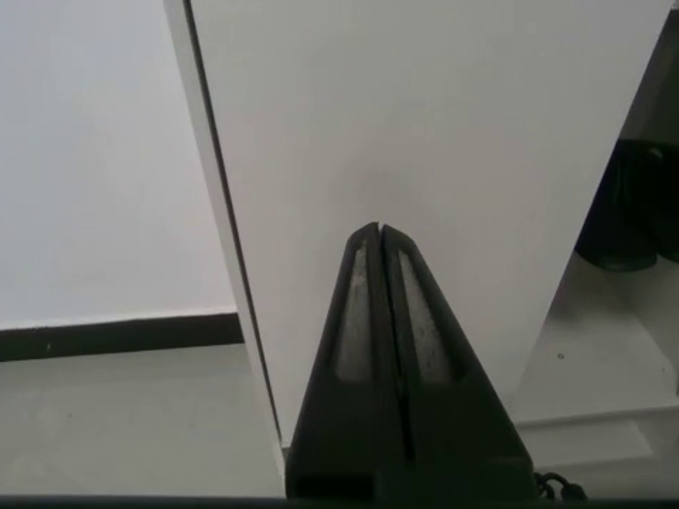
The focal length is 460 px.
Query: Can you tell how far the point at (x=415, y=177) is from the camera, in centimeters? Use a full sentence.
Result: Seen from the camera, the point at (x=415, y=177) lies at a depth of 33 centimeters.
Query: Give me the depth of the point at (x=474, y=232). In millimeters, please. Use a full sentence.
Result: From where the picture was taken, the point at (x=474, y=232) is about 370 millimeters away.
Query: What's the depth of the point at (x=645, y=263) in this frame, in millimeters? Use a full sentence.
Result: The point at (x=645, y=263) sits 451 millimeters from the camera.
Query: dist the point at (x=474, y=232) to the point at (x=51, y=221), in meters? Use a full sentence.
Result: The direct distance between the point at (x=474, y=232) and the point at (x=51, y=221) works out to 0.64 meters.
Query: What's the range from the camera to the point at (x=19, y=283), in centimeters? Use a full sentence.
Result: In this image, the depth of the point at (x=19, y=283) is roughly 77 centimeters.
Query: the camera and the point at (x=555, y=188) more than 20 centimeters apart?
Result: yes
